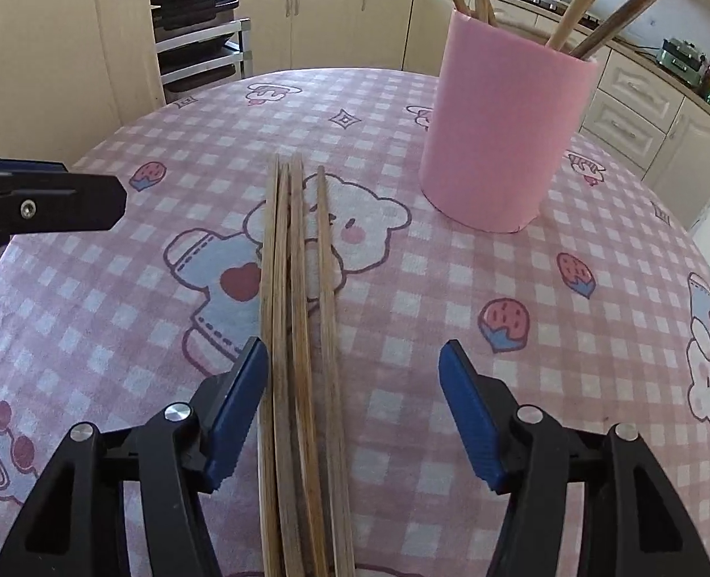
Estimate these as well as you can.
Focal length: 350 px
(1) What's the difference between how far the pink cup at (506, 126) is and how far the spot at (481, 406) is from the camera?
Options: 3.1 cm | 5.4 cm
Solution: 5.4 cm
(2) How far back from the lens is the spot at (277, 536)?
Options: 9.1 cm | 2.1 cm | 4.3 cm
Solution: 9.1 cm
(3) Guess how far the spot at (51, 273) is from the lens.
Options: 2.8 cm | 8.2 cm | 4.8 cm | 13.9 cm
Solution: 13.9 cm
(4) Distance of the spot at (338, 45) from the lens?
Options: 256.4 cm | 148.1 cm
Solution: 148.1 cm
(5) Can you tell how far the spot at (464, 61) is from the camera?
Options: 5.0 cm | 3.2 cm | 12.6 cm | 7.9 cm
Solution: 12.6 cm
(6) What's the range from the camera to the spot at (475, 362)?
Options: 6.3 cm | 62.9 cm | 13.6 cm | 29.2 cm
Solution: 13.6 cm
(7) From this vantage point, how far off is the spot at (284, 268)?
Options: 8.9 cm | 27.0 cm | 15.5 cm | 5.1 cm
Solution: 15.5 cm
